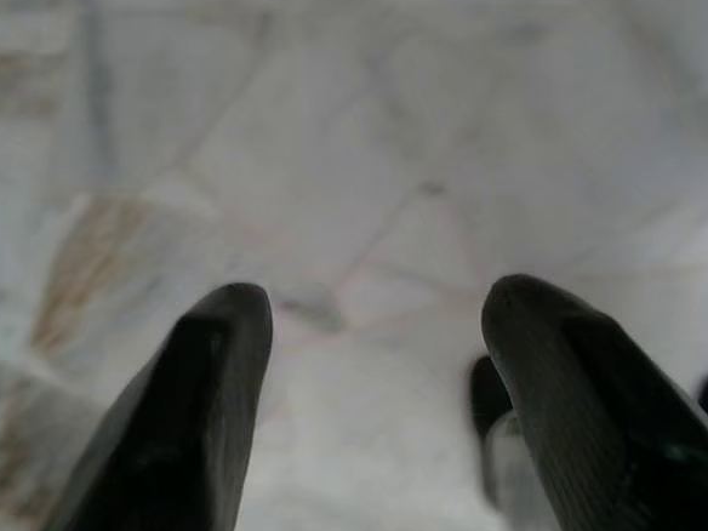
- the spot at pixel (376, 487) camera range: 0.673 metres
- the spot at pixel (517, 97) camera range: 0.785 metres
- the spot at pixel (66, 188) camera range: 0.825 metres
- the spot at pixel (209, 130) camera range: 0.798 metres
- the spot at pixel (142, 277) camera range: 0.787 metres
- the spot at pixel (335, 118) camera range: 0.781 metres
